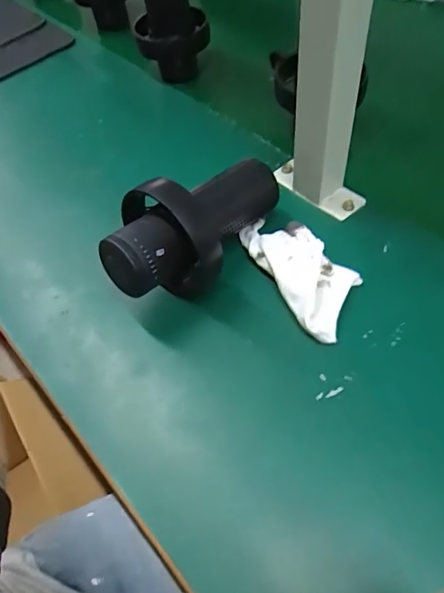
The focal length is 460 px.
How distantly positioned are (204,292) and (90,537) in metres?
0.24

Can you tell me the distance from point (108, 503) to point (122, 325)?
17.8 centimetres

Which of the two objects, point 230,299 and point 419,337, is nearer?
point 419,337

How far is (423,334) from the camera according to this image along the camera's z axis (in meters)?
0.38

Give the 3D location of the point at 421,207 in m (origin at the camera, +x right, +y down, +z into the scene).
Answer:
(0.359, -0.160, 0.829)

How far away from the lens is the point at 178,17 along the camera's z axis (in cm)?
60.0

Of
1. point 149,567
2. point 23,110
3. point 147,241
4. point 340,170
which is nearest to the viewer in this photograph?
point 147,241

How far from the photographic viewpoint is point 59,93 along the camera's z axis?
2.088 feet

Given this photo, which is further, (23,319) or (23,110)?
(23,110)

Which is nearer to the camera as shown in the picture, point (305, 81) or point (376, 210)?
point (305, 81)

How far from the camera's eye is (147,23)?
23.38 inches

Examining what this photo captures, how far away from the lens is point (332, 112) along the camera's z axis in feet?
1.27

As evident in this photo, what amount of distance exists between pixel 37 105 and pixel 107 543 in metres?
0.55

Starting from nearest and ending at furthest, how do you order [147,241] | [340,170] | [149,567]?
[147,241]
[149,567]
[340,170]

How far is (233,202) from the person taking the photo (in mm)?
406

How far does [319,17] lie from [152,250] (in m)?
0.21

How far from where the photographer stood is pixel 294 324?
39.3 cm

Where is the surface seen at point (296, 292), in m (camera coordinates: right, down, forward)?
(0.062, -0.003, 0.384)

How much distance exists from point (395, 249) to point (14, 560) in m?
0.43

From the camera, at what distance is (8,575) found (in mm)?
376

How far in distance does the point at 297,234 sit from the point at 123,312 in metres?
0.18

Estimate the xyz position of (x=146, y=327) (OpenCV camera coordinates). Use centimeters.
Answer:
(-6.8, 2.8, 41.6)

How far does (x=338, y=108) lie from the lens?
38.6cm
